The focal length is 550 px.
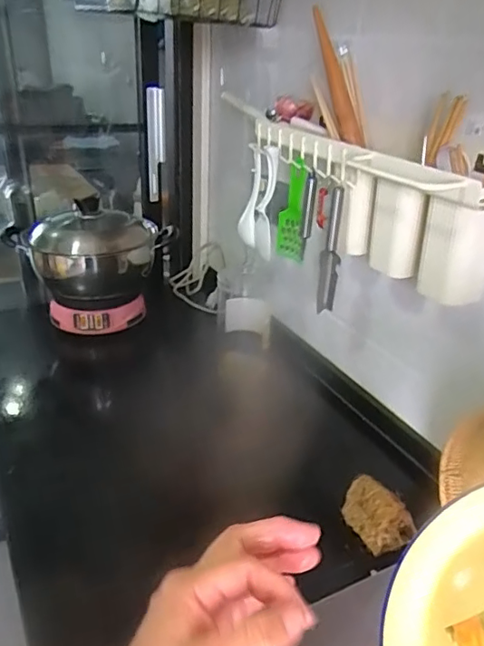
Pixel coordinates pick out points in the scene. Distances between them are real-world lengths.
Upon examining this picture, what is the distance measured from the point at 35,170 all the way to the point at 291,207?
6.071 feet

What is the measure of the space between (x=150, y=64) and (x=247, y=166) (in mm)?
296

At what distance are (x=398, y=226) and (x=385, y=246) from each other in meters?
0.04

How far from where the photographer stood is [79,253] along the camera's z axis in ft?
3.39

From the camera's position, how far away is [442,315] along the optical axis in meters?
0.76

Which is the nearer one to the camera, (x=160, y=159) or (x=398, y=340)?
(x=398, y=340)

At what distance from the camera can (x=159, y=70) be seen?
120.4 cm

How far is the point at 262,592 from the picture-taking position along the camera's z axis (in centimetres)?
27.5

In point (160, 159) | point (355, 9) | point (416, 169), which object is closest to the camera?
point (416, 169)

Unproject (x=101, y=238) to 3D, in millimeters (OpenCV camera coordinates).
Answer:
(-263, -158, 1051)

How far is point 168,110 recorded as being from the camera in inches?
51.24

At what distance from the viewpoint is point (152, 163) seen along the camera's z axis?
1298mm

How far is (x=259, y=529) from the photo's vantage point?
31.0cm

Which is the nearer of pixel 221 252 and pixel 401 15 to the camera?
pixel 401 15

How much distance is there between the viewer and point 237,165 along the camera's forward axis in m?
1.30

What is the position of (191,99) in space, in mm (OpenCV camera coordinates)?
(-114, -508, 1280)

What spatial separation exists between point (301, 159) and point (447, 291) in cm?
31.3

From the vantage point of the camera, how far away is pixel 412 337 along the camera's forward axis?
83.5 centimetres

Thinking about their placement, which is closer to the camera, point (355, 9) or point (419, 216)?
point (419, 216)

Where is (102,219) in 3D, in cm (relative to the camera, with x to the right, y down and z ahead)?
(-28.0, -20.8, 113.1)

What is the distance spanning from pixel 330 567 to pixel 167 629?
1.554 feet

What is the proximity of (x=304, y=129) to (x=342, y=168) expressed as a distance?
4.92 inches

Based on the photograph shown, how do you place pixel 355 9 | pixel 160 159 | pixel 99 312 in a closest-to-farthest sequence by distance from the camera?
1. pixel 355 9
2. pixel 99 312
3. pixel 160 159
